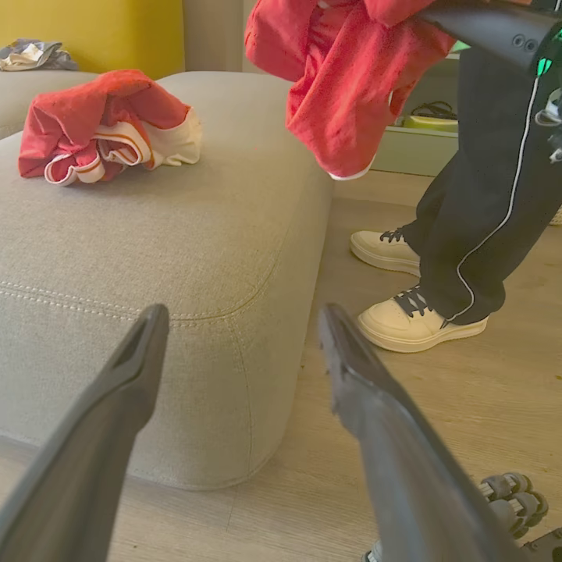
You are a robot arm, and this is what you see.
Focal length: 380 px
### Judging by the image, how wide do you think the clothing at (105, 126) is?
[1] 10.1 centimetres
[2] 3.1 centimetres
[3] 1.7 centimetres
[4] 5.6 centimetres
[1] 10.1 centimetres

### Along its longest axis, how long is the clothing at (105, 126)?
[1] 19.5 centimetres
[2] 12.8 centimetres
[1] 19.5 centimetres

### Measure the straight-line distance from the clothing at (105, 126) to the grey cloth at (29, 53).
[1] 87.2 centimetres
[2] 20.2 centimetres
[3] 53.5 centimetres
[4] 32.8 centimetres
[1] 87.2 centimetres

